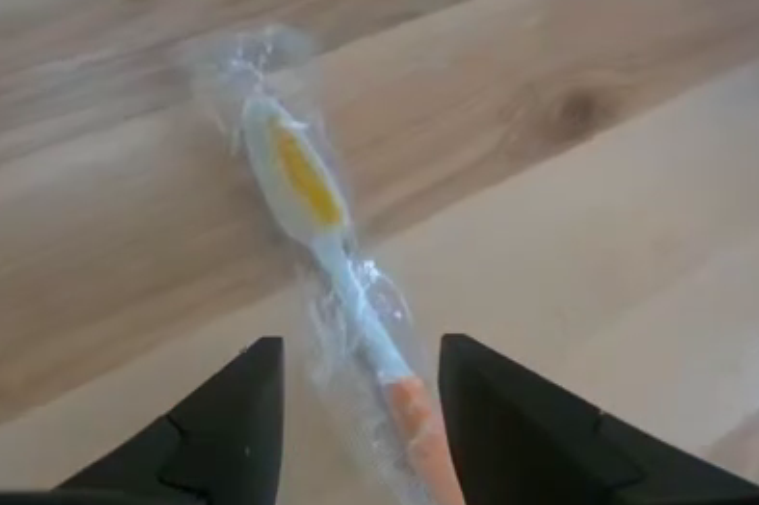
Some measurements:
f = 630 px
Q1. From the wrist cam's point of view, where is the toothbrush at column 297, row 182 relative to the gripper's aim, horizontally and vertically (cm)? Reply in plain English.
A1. Lining up the fingers on the toothbrush at column 297, row 182 means moving them 1.3cm to the left and 2.2cm up.

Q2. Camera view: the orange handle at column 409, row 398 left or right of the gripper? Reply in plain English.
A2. Measured against the claw, the orange handle at column 409, row 398 lies right.

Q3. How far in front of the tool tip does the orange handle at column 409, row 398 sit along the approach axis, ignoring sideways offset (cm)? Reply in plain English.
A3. Depth-wise, along the approach, the orange handle at column 409, row 398 lies in front of the fingers by 2.1cm.

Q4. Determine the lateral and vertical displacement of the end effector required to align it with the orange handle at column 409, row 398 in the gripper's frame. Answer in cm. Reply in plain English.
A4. Aligning the claw with the orange handle at column 409, row 398 in gripper coordinates takes 1.1cm to the right and 2.4cm down.

